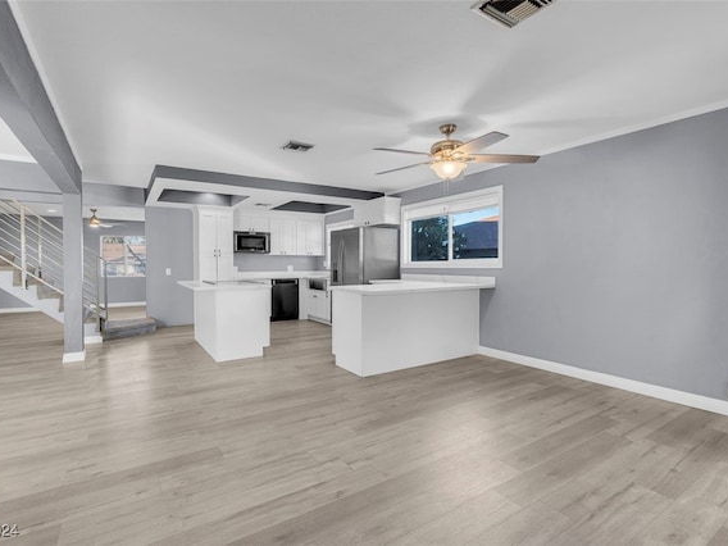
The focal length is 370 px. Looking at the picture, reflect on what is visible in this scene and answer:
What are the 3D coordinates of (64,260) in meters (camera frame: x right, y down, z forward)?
(-3.64, -0.15, 4.42)

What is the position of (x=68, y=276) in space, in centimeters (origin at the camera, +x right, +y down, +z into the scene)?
(-361, 4, 443)

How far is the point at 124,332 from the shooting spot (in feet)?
18.6

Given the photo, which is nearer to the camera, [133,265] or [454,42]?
[454,42]

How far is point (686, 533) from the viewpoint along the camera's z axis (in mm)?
1661

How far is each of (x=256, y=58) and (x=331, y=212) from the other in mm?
5897

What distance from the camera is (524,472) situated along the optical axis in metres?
2.10

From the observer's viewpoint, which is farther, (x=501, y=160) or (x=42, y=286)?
(x=42, y=286)

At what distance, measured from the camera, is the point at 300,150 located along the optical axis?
3.94 metres

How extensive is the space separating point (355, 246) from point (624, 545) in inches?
192

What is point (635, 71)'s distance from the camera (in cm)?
244

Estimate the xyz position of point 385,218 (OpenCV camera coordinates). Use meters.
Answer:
(0.34, -0.89, 6.04)

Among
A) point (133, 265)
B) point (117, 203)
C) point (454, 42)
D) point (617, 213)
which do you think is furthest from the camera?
point (133, 265)

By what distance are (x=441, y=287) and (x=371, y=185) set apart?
7.34 ft

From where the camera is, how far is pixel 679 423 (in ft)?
9.15

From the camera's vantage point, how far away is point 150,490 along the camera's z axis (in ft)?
6.17

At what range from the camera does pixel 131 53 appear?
7.01ft

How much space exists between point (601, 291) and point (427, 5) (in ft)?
10.2

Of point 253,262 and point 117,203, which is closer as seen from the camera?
point 117,203

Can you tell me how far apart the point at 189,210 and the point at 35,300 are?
272 cm

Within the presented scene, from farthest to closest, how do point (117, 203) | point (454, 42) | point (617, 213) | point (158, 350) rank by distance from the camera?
point (117, 203)
point (158, 350)
point (617, 213)
point (454, 42)

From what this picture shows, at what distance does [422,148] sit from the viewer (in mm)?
3919

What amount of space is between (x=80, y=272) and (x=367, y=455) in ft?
14.2
